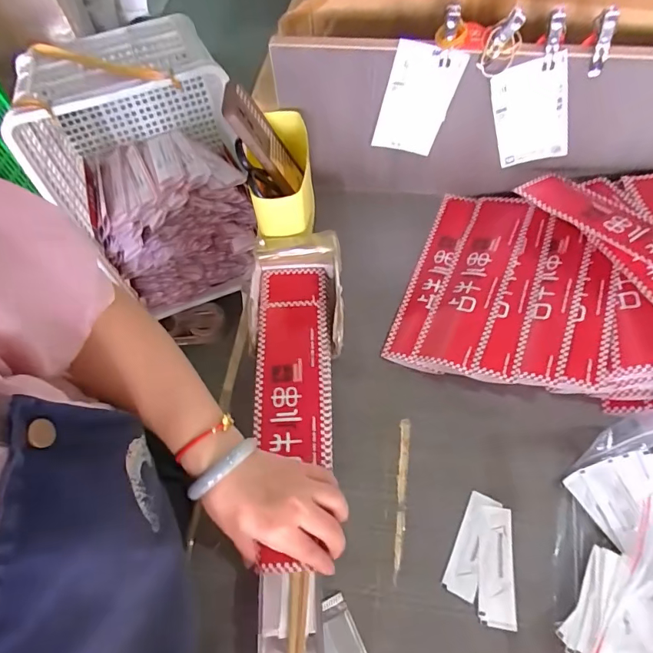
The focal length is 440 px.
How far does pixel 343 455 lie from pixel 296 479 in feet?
0.315

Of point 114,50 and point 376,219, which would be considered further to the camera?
point 114,50

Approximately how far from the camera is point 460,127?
0.541m

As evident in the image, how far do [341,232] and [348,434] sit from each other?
348 millimetres

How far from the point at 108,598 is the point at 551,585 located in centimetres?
37.1

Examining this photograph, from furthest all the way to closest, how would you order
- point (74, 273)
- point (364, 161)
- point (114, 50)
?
point (114, 50) > point (364, 161) > point (74, 273)

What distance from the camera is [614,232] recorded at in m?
0.481

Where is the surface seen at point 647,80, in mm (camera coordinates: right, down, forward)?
(339, -260, 463)

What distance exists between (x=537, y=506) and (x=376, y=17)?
58.9cm

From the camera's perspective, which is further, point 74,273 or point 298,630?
point 298,630

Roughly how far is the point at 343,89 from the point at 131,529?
0.505 m

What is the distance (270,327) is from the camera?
0.504m

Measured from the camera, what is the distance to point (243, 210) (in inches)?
45.77

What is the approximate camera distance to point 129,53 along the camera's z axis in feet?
3.232

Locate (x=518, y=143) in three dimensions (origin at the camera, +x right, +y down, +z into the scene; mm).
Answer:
(239, -228, 546)

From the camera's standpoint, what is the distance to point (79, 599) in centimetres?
22.3

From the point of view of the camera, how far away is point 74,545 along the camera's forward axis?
224mm

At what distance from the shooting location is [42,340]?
29.4 centimetres

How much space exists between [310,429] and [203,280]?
92.8 centimetres

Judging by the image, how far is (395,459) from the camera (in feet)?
1.501

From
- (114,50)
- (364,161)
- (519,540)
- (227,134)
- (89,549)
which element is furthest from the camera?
(227,134)

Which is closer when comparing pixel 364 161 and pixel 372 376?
pixel 372 376

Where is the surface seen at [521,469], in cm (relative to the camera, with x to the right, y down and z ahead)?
(19.7, 14.4, 44.4)
